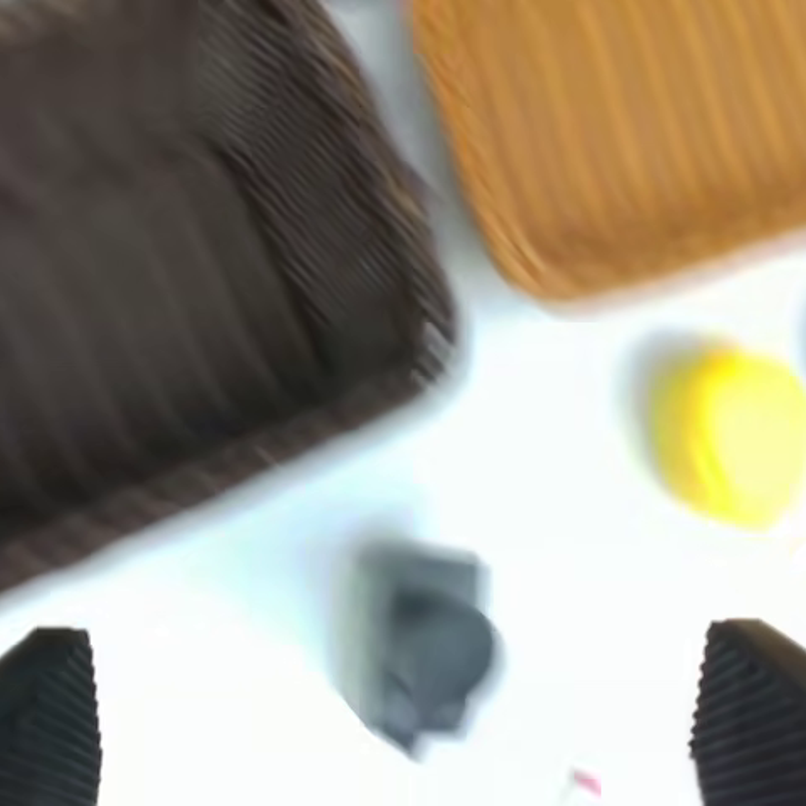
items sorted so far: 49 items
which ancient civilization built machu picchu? the inca
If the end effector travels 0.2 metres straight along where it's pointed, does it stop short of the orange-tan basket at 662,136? yes
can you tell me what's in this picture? a blurry view of a white surface with a dark brown basket, an orange-tan basket, a yellow roundish object and a dark grey object, with black gripper fingers at the bottom corners.
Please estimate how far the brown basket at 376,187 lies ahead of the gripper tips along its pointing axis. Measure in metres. about 0.263 metres
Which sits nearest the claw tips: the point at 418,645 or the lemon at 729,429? the point at 418,645
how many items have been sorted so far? 49 items
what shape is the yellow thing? roundish
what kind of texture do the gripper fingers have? ridged, with fine parallel lines
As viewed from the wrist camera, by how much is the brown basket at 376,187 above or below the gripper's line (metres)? up by 0.007 metres
